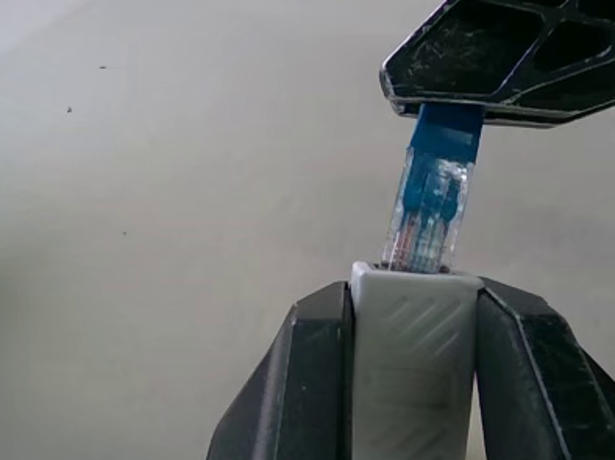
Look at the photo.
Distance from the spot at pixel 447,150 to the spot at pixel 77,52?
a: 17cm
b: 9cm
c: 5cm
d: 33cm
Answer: a
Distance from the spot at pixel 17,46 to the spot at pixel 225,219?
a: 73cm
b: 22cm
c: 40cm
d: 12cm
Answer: d
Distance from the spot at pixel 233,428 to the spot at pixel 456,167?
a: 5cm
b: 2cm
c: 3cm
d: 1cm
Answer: a
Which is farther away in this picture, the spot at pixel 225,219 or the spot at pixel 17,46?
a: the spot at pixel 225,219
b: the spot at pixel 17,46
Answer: b
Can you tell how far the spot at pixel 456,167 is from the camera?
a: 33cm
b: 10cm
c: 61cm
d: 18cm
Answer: b
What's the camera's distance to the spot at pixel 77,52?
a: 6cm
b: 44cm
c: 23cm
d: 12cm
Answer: c
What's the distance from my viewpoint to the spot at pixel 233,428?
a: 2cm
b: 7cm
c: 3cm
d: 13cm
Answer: b
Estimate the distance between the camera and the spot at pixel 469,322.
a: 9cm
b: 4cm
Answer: a
